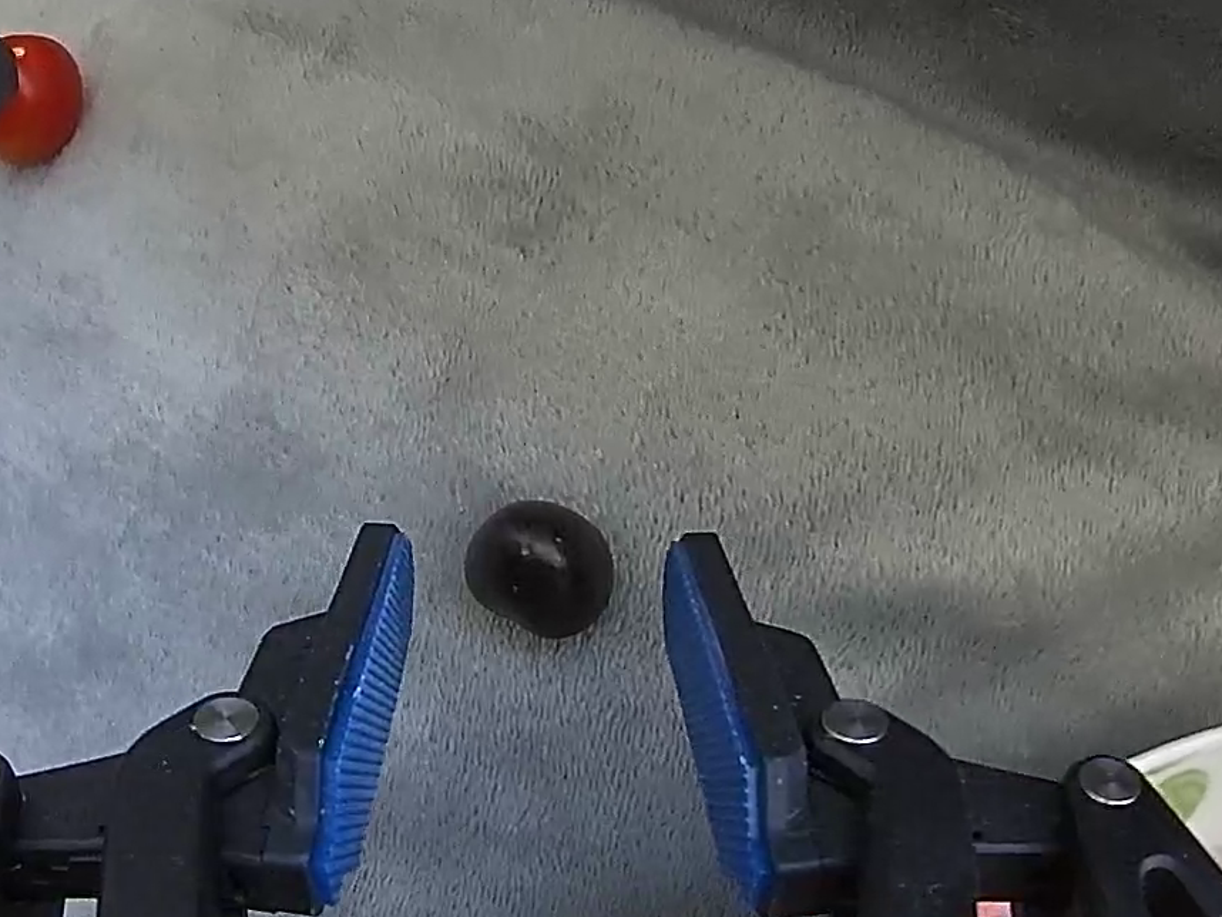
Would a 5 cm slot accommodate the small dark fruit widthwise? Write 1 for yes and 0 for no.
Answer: 1
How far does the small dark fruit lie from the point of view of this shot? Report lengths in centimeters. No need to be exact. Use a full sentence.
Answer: The z-distance from the camera to the small dark fruit is 13 cm.
